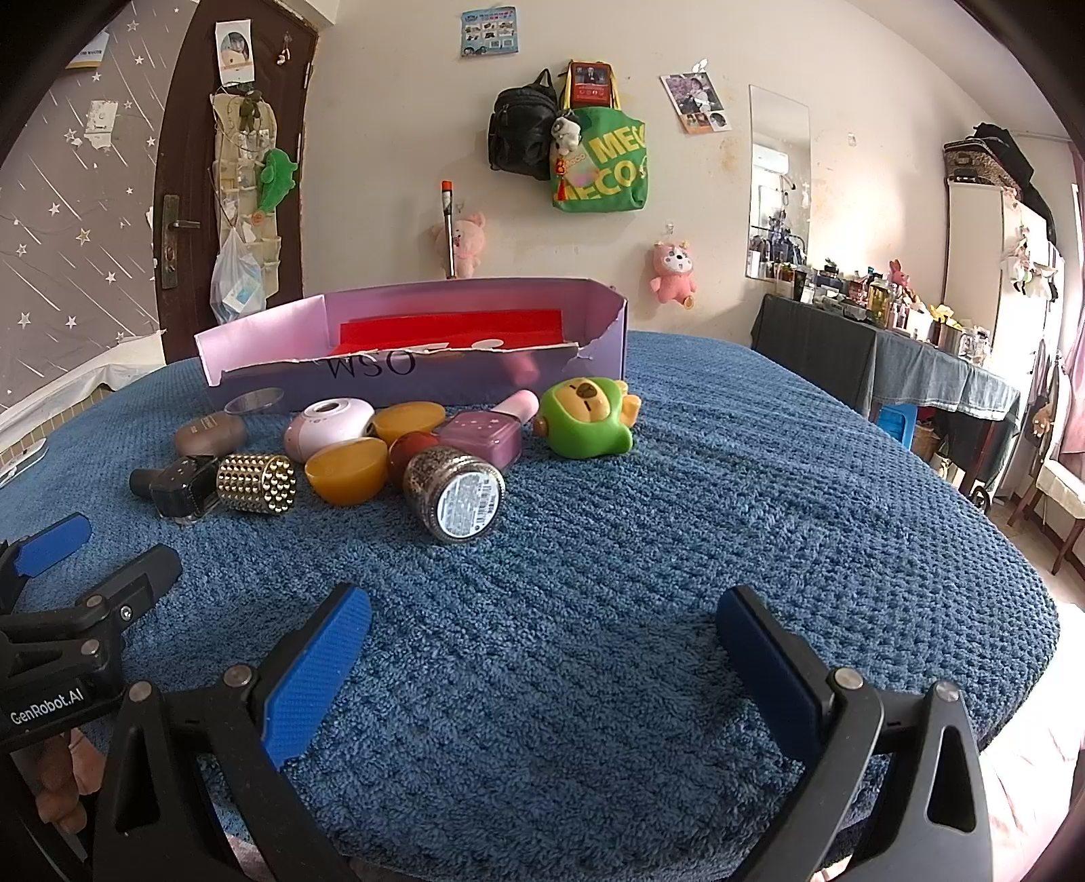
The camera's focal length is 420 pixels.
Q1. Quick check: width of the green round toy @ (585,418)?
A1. 1.9 in

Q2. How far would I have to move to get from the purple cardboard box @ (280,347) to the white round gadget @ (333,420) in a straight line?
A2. 9.7 in

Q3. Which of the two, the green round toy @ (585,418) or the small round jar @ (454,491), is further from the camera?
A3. the green round toy

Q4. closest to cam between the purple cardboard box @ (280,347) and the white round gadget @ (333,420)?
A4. the white round gadget

